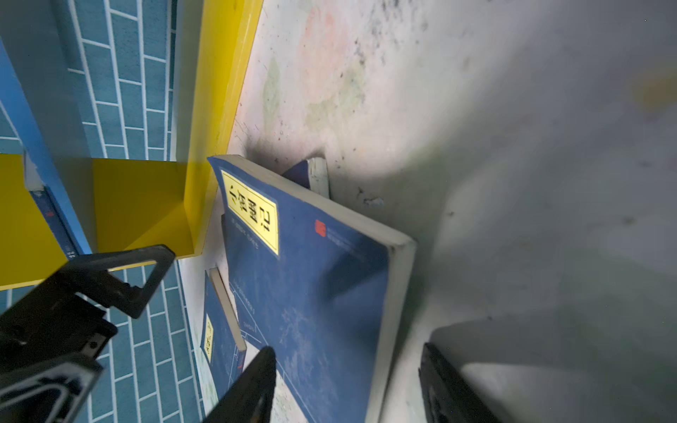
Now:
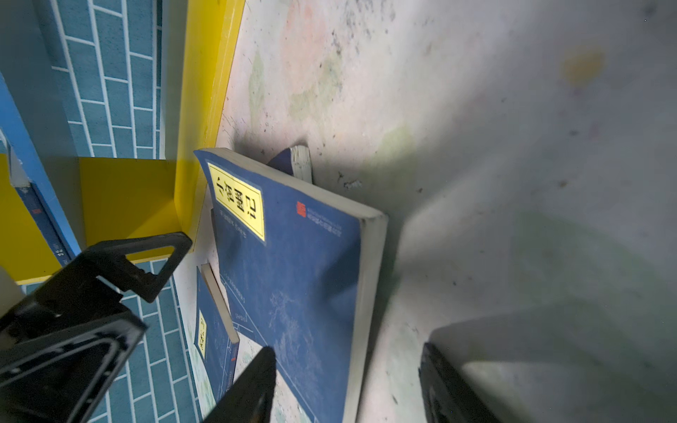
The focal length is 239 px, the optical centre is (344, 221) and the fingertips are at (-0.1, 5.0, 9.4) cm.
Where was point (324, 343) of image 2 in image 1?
[341, 368]
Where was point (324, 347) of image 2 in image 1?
[341, 373]
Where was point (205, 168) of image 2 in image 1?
[218, 175]
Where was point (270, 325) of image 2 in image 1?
[281, 341]
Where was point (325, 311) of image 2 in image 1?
[343, 337]
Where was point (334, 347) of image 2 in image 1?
[352, 375]
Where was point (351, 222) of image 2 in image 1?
[377, 249]
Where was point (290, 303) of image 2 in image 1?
[303, 322]
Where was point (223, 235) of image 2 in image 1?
[233, 242]
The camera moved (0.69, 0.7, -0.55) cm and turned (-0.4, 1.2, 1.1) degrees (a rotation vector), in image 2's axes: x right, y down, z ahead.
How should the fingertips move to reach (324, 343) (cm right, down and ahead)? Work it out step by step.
In image 1: (341, 368)
Lens distortion: small
Without the rotation = (341, 368) rotated by (0.4, -1.2, -1.1) degrees = (339, 366)
Parallax in y = 366 - 343 = 23 px
Pixels from centre = 366 - 221 = 145 px
Depth = (focal length · move down - pixels from centre · move ahead) / parallax = (239 · 0.7 - 145 · (-0.55)) / 23 = (167.3 - (-79.75)) / 23 = 247.05 / 23 = 10.7 cm
Right of the camera ≈ -0.9 cm
Down from the camera ≈ 5.1 cm
Offset = (right, down, depth) - fingertips = (-0.9, 5.1, 10.7) - (-0.1, 5.0, 9.4) = (-0.8, 0.1, 1.3) cm
Would closing now pinch that exact spot? maybe
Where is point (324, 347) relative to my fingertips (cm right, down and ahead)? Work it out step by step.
In image 1: (341, 373)
Lens distortion: small
Without the rotation = (341, 373) rotated by (0.4, -1.2, -1.1) degrees = (339, 371)
Parallax in y = 371 - 347 = 24 px
Pixels from centre = 371 - 221 = 150 px
Depth = (focal length · move down - pixels from centre · move ahead) / parallax = (239 · 0.7 - 150 · (-0.55)) / 24 = (167.3 - (-82.5)) / 24 = 249.8 / 24 = 10.4 cm
Right of the camera ≈ -0.9 cm
Down from the camera ≈ 5.1 cm
Offset = (right, down, depth) - fingertips = (-0.9, 5.1, 10.4) - (-0.1, 5.0, 9.4) = (-0.8, 0.1, 1.0) cm
Would closing now pinch that exact spot? maybe
